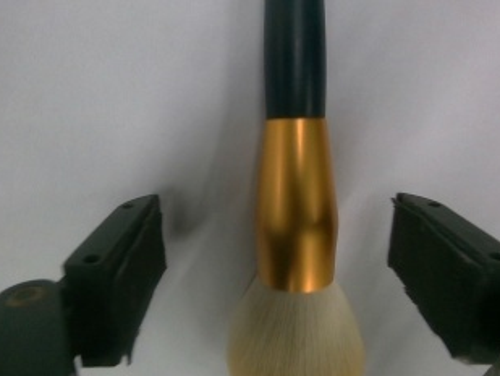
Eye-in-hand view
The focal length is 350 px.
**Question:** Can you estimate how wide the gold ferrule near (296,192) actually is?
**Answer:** 22 mm

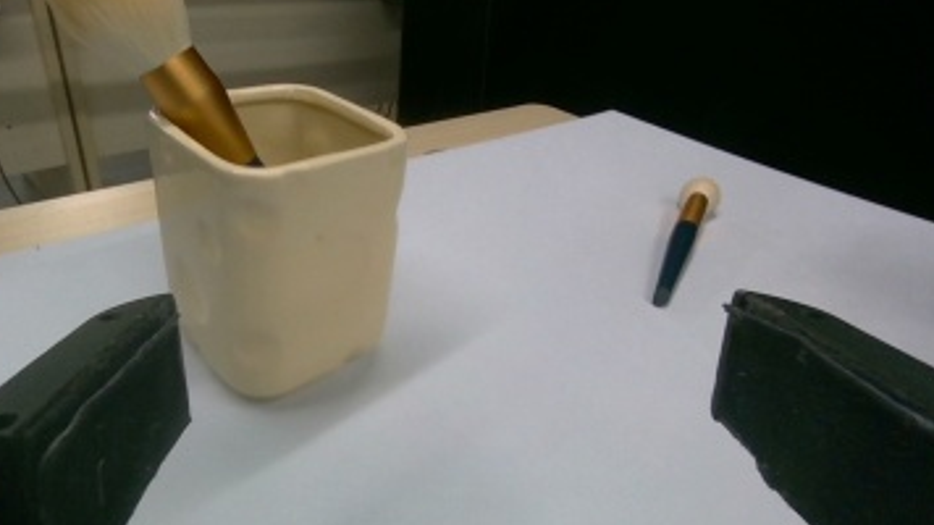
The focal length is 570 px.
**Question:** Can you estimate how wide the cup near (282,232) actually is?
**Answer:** 98 mm

